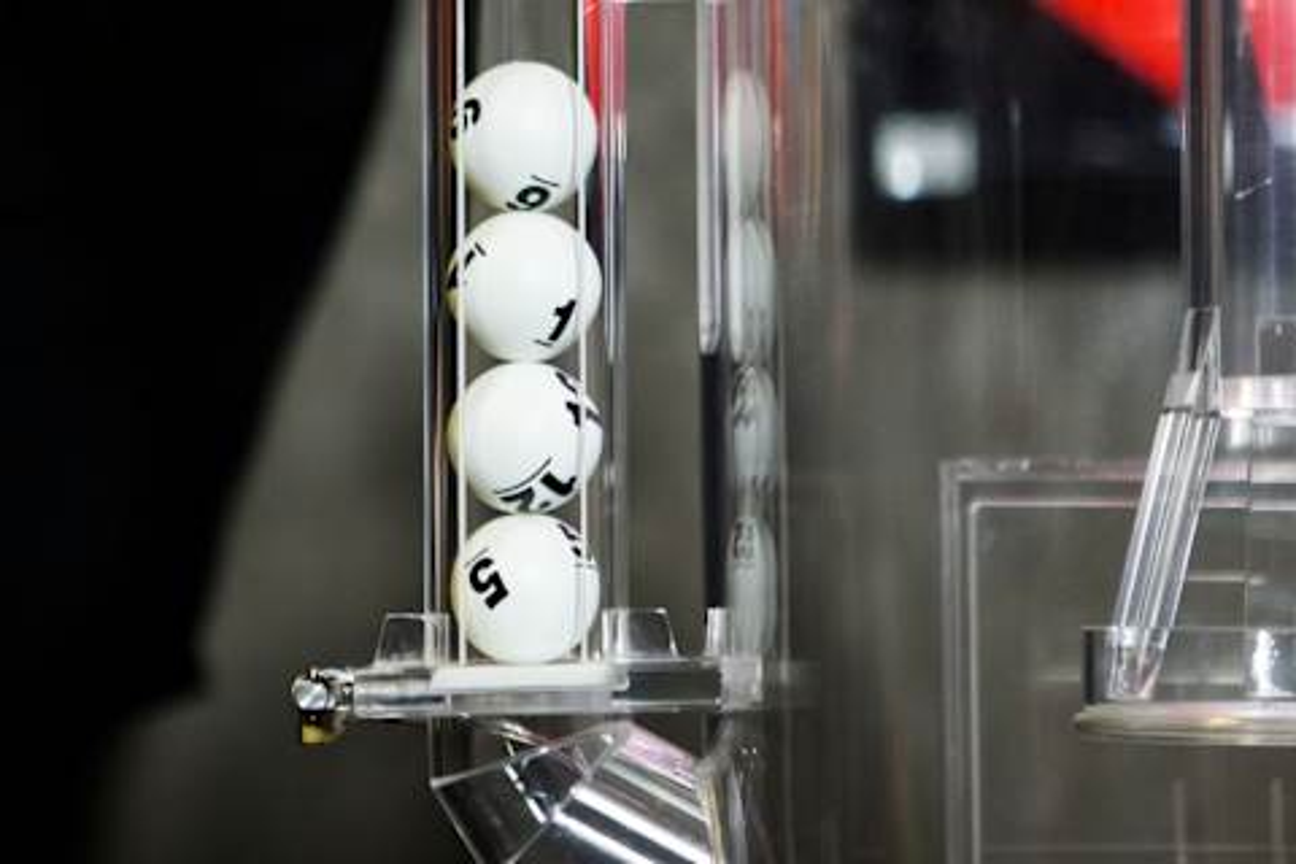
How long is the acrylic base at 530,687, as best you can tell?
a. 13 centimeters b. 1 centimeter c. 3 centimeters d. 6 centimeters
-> a.
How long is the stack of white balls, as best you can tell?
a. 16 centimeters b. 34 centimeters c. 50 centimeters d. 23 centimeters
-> a.
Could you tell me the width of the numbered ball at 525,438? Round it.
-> 4 centimeters
